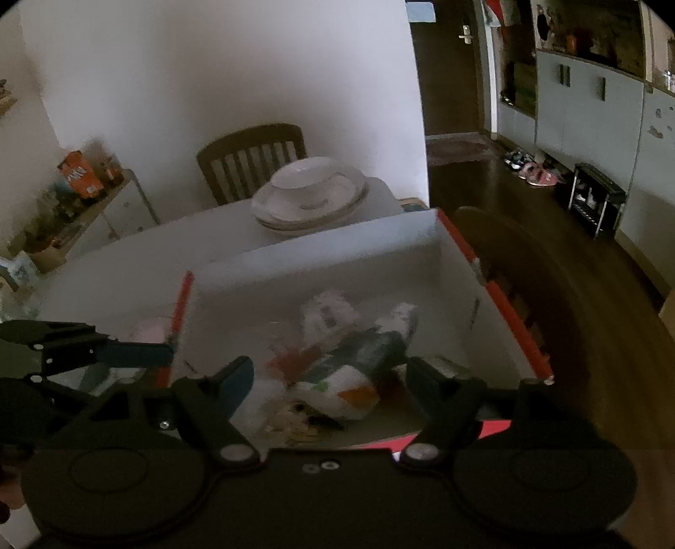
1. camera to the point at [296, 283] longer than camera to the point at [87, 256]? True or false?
False
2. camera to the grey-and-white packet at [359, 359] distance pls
234 millimeters
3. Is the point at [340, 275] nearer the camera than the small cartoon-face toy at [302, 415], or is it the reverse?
The small cartoon-face toy at [302, 415]
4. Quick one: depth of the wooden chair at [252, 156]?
1188 millimeters
